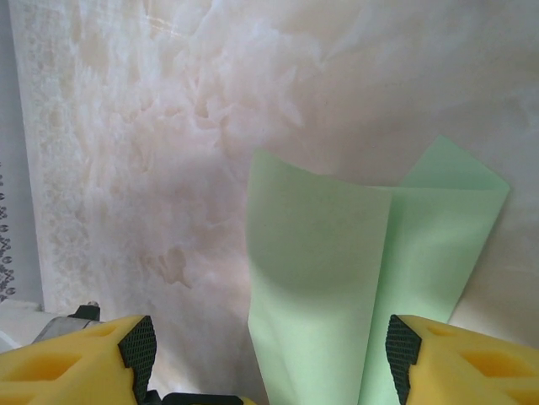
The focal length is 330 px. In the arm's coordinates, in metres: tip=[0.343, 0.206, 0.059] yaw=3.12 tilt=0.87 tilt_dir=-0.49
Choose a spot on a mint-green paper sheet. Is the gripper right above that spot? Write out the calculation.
Mint-green paper sheet: pixel (330, 314)
Where the gripper would land: (350, 295)
Gap right in the image ≈ -0.008 m
Gap up in the image ≈ -0.009 m
Image right, in the arm's axes = (cos(yaw), sin(yaw)) = (cos(3.12), sin(3.12)) = (-1.000, 0.022)
Image up, in the arm's axes = (-sin(yaw), cos(yaw)) = (-0.022, -1.000)
Move = gap right · image right + gap up · image up = -0.008 · (-1.000, 0.022) + (-0.009) · (-0.022, -1.000) = (0.008, 0.009) m
New position = tip + move = (0.343, 0.206) + (0.008, 0.009) = (0.351, 0.215) m
Distance to move = √(0.008² + 0.009²) = 0.012 m
Lined up (within 0.02 m)? 0.012 < 0.02, so yes
